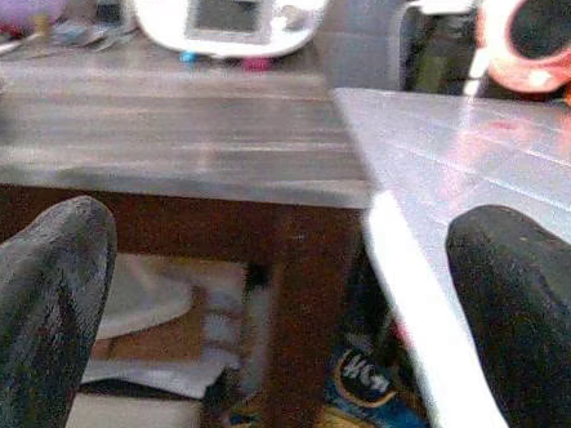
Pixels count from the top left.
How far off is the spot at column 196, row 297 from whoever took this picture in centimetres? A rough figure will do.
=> 94 cm
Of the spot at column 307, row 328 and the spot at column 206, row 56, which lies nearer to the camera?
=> the spot at column 307, row 328
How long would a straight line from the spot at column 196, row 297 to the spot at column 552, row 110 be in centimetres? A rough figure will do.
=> 63 cm
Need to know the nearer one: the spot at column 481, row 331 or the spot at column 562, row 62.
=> the spot at column 481, row 331
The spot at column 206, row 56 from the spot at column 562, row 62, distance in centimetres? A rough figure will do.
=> 46 cm
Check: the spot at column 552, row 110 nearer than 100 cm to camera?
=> yes
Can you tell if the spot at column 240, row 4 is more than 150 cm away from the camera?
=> no
